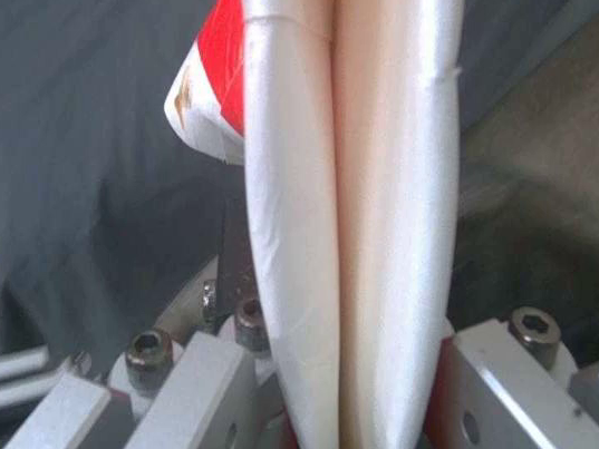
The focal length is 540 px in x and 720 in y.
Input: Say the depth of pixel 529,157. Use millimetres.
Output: Approx. 669 mm.
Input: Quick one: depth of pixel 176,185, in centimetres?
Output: Approx. 42.1 cm.
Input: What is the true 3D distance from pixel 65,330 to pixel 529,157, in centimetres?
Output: Approx. 53.2 cm.
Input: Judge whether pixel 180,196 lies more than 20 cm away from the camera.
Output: Yes.
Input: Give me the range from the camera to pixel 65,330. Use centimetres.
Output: Approx. 39.9 cm.
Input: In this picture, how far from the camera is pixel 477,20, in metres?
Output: Approx. 0.548 m.
